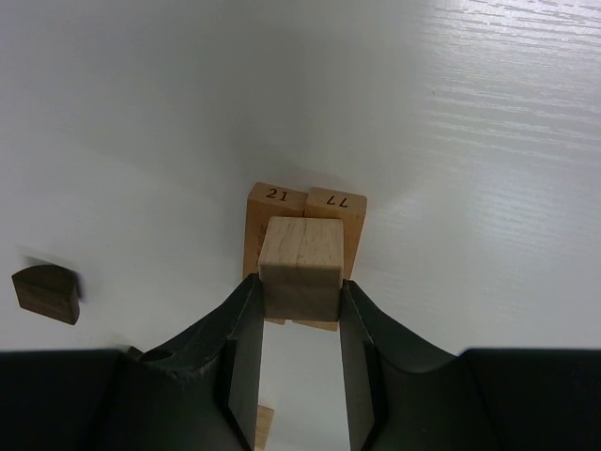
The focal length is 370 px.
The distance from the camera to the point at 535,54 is 116 mm.
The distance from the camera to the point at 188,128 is 153 mm.
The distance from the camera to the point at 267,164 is 157 mm.
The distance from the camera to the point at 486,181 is 144 mm.
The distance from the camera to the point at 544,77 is 119 mm.
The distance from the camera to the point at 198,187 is 170 mm.
